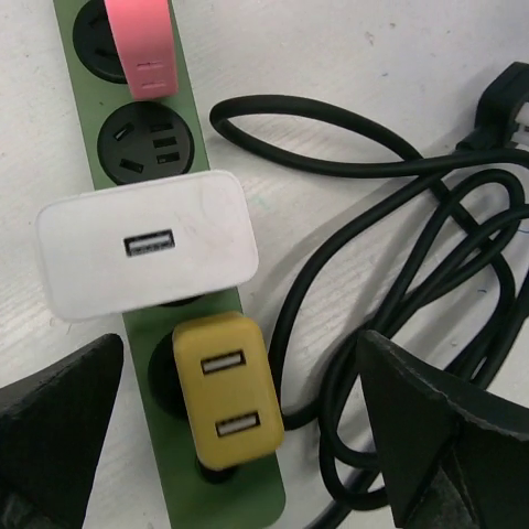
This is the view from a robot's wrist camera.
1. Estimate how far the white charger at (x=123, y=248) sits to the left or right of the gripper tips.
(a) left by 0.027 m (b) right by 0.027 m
a
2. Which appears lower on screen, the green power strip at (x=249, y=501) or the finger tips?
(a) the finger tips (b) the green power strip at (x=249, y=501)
b
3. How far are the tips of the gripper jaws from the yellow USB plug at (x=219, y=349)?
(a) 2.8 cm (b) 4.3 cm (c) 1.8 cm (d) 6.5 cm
a
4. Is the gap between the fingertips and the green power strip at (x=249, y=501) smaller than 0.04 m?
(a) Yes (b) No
b
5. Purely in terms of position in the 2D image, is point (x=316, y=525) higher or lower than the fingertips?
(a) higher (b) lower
b
